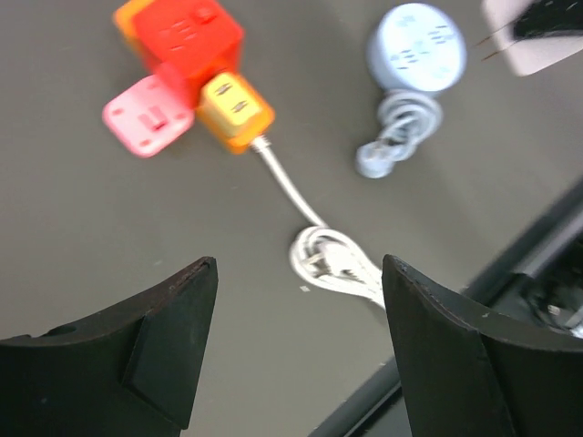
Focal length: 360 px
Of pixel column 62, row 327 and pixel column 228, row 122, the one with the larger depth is pixel column 228, row 122.
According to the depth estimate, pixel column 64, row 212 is 31.0cm from the camera.
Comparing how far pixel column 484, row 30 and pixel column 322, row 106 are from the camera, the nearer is pixel column 322, row 106.
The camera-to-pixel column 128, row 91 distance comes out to 31.3cm.
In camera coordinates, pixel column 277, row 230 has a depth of 35.6cm.
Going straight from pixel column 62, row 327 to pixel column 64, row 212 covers 28.0cm.
